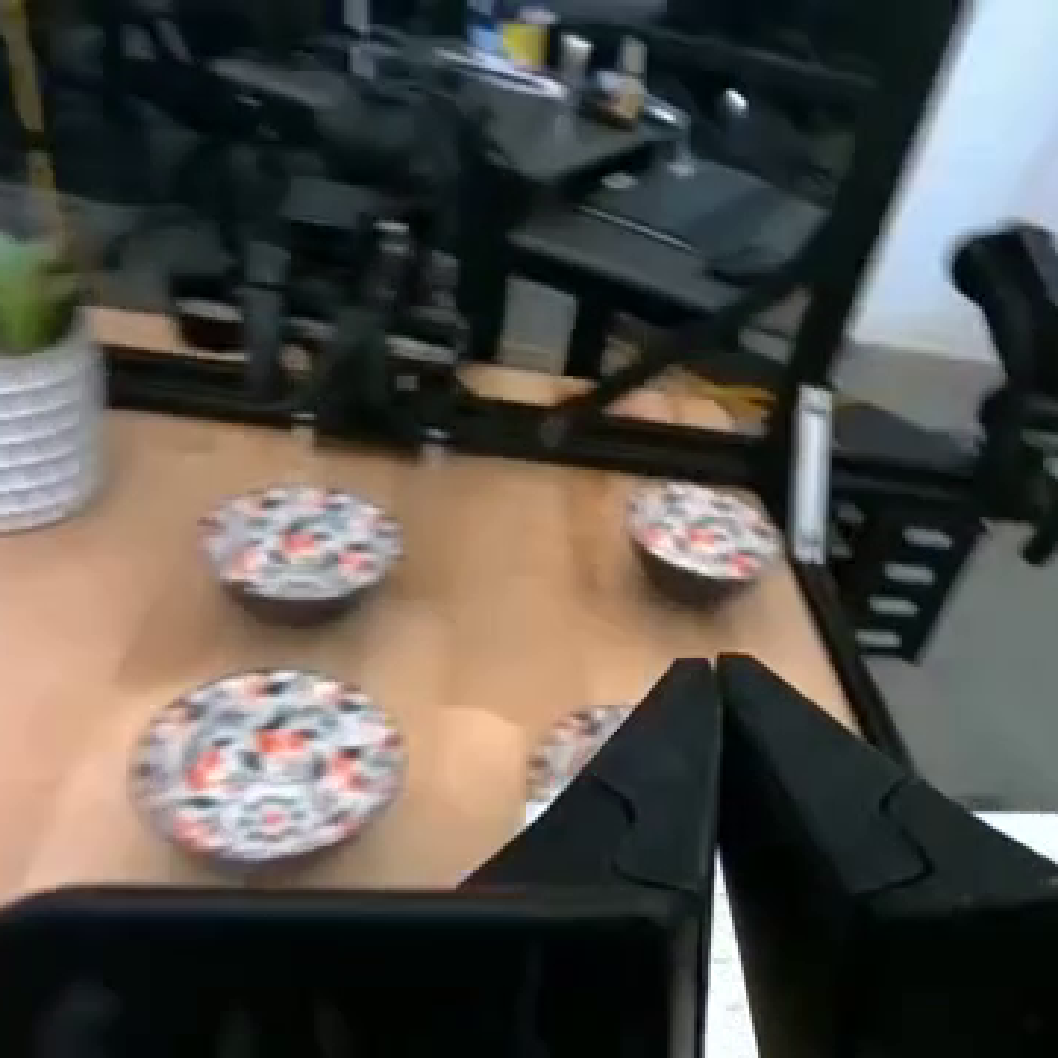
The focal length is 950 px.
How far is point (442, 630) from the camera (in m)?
0.65
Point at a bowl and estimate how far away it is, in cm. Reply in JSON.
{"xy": [271, 750], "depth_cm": 50.8}
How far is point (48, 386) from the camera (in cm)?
59.0
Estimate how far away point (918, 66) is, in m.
0.70
